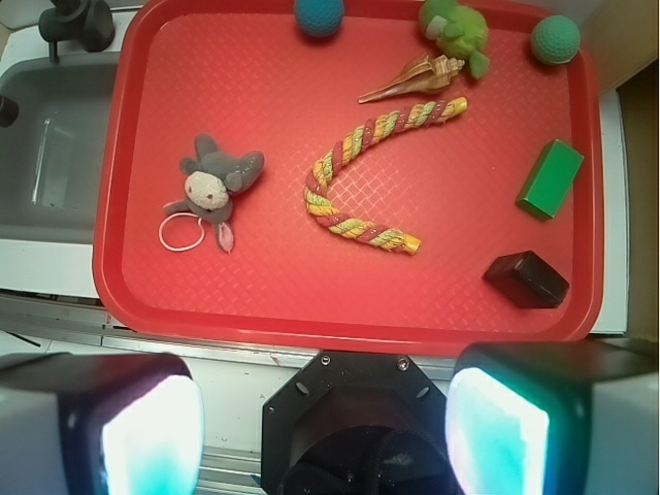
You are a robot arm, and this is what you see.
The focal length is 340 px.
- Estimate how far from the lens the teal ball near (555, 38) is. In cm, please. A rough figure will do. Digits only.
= 28
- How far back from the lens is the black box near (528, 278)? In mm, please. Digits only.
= 250
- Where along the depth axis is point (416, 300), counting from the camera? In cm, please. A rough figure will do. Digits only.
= 30
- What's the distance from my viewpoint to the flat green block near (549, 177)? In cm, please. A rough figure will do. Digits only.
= 29
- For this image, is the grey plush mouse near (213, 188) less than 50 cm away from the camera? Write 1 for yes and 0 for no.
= 1
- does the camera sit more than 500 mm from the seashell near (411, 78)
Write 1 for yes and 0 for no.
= 0
